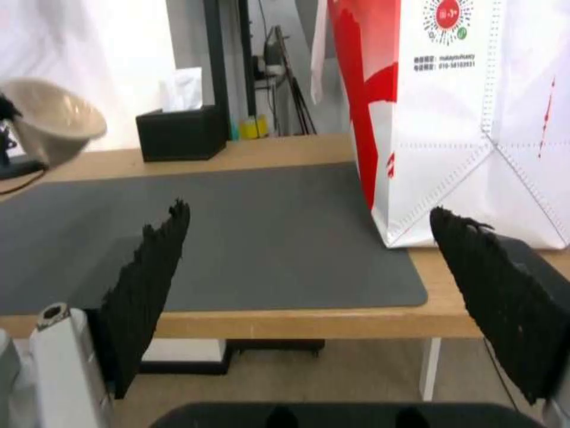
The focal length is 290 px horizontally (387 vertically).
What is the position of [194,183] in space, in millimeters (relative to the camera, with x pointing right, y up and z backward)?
(-195, 52, -627)

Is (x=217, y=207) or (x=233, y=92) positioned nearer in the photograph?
(x=217, y=207)

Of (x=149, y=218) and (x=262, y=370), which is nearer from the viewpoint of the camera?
(x=149, y=218)

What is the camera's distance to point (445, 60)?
0.986ft

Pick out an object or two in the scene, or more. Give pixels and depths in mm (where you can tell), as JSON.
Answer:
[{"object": "bag", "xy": [475, 119], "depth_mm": 306}, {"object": "bowl", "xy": [53, 119]}, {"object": "mat", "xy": [255, 238], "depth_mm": 423}]

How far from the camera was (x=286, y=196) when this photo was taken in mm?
528

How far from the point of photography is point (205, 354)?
1259 millimetres

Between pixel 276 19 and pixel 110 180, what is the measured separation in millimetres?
2475

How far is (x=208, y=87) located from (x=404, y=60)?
93.5 cm

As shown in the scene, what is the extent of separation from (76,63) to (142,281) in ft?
3.608

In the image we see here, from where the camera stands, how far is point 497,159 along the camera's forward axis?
310 mm

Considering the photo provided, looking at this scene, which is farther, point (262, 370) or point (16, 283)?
point (262, 370)

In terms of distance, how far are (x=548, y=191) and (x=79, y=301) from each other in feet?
1.347

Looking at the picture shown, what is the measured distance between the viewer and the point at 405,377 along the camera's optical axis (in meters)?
1.191

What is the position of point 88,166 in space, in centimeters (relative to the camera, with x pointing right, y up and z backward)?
(-55.8, 10.6, -82.0)

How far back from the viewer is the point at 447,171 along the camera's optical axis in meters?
0.323

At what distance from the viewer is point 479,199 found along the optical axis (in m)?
0.323

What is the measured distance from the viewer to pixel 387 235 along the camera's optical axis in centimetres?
35.8
